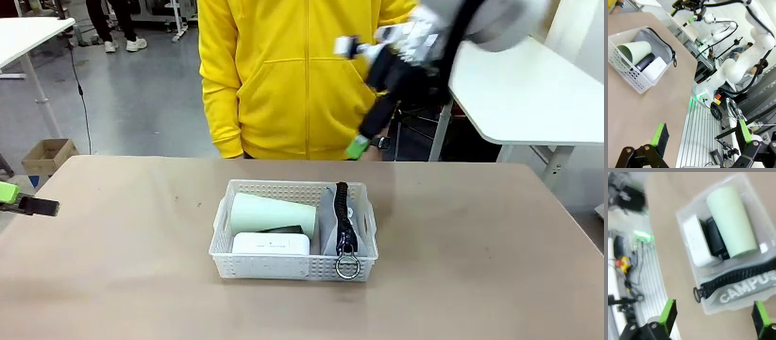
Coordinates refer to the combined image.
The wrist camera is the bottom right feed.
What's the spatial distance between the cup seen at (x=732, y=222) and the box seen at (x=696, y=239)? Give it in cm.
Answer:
9.6 cm
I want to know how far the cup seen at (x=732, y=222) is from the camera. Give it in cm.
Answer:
28.8 cm
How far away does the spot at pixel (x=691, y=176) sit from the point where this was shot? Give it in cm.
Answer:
48.8 cm
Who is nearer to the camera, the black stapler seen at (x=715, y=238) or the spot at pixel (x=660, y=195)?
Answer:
the black stapler seen at (x=715, y=238)
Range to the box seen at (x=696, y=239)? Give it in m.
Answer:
0.345 m
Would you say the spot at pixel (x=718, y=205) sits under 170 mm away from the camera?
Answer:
no
